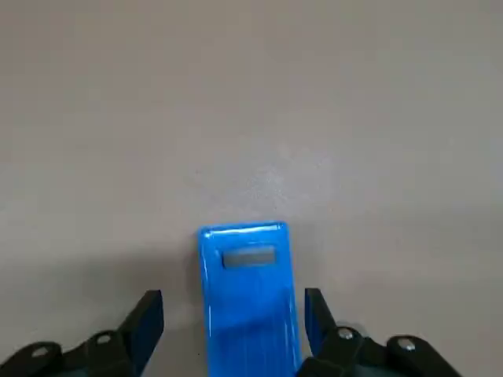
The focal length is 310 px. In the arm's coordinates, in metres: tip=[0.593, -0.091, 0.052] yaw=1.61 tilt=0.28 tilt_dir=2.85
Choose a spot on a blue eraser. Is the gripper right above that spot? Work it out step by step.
Blue eraser: at (250, 298)
Where the gripper would land: (235, 294)
Offset right in the image ≈ 0.008 m
Offset up in the image ≈ -0.002 m
Image right, in the arm's axes = (cos(yaw), sin(yaw)) = (cos(1.61), sin(1.61)) = (-0.039, 0.999)
Image up, in the arm's axes = (-sin(yaw), cos(yaw)) = (-0.999, -0.039)
Move = offset right * image right + offset up * image up = 0.008 * (-0.039, 0.999) + (-0.002) * (-0.999, -0.039) = (0.002, 0.008) m
Target = tip + move = (0.593, -0.091) + (0.002, 0.008) = (0.595, -0.083) m
Distance to move = sqrt(0.002^2 + 0.008^2) = 0.008 m
Lined up (within 0.02 m)? 0.008 < 0.02, so yes
